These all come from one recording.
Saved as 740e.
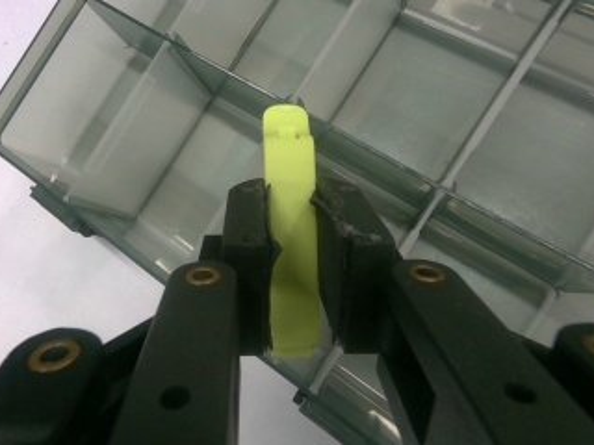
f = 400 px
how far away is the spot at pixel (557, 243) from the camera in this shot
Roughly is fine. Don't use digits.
fourteen centimetres
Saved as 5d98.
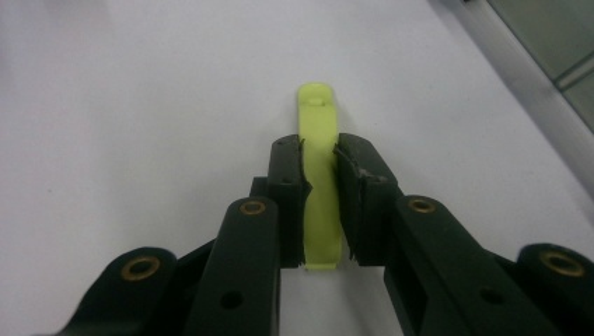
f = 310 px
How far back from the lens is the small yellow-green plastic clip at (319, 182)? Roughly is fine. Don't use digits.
nine centimetres
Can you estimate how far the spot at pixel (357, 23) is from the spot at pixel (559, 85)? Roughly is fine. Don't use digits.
eight centimetres
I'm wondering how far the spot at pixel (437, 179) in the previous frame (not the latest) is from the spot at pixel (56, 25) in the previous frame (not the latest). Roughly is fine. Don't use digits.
sixteen centimetres
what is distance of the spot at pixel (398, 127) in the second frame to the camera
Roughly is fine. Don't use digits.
eleven centimetres
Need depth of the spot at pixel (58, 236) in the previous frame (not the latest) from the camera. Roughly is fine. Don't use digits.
seventeen centimetres
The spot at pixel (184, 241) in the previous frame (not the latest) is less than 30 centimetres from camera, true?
yes
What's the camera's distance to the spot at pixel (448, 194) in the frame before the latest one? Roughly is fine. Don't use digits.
eleven centimetres
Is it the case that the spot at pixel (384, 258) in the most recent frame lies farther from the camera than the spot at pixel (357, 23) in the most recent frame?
no
